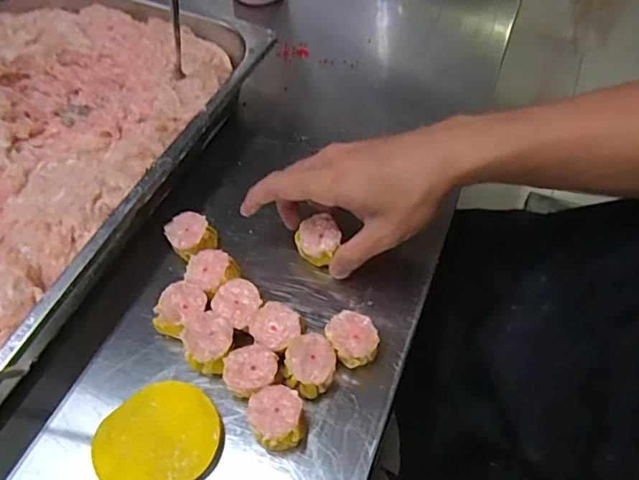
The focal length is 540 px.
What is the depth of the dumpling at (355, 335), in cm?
40.1
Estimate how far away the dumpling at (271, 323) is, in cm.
40.6
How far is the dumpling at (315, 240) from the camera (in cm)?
44.9
